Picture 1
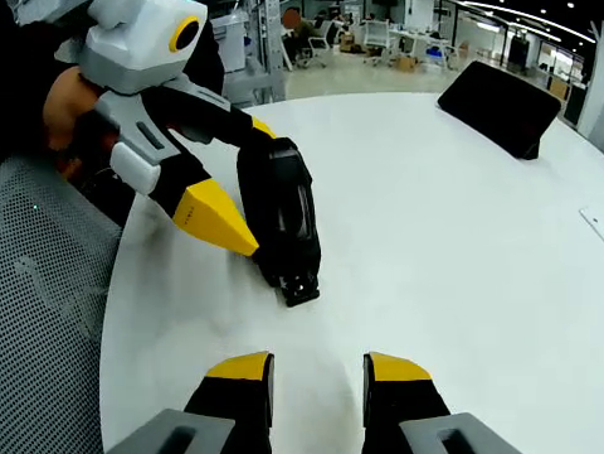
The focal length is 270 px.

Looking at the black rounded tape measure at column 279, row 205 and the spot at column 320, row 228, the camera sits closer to the black rounded tape measure at column 279, row 205.
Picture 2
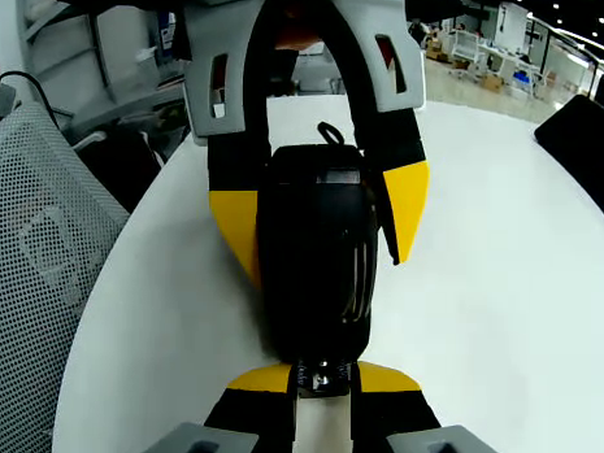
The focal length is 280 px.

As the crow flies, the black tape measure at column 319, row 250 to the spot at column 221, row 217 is 4.4 centimeters.
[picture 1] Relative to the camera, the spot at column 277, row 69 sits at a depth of 86.6 centimeters.
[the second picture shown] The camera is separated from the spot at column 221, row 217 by 11.2 centimeters.
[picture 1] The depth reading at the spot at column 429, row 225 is 23.1 centimeters.
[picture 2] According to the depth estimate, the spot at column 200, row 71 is 9.6 centimeters from the camera.
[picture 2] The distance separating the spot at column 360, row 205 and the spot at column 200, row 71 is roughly 8.4 centimeters.
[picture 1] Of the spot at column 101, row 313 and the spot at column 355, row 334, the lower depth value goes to the spot at column 355, row 334.
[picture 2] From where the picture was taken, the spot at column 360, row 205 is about 9.4 centimeters away.
